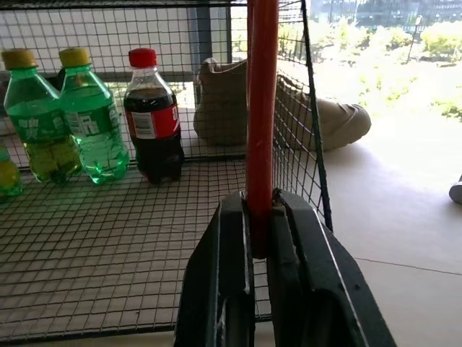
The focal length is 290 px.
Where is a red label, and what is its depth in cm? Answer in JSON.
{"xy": [157, 124], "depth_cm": 32.0}
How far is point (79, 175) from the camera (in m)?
0.371
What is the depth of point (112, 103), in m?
0.338
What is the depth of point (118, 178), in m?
0.373
